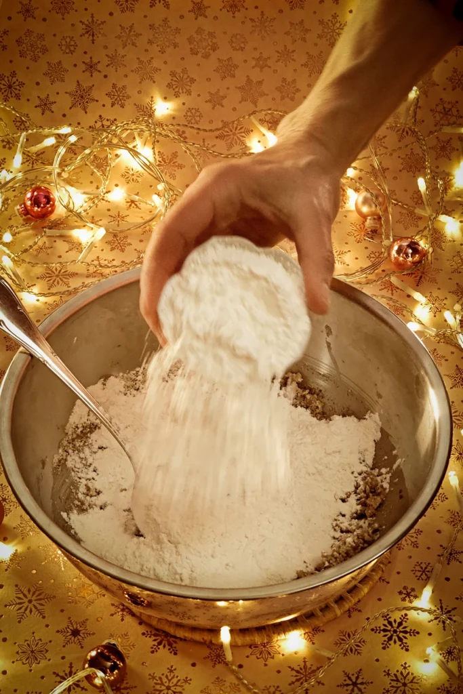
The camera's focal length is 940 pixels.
The pile of flour at pixel (235, 522) and the copper bauble at pixel (106, 665) sit about 120 mm from each other.
Relative to the camera, the copper bauble at pixel (106, 665) sits at a depth of 591 mm.
From point (452, 581) to point (234, 499) it is 167 mm.
The range from the camera to point (452, 581) is 651 mm.
Point (123, 411) and point (386, 435) are 192 mm apart.
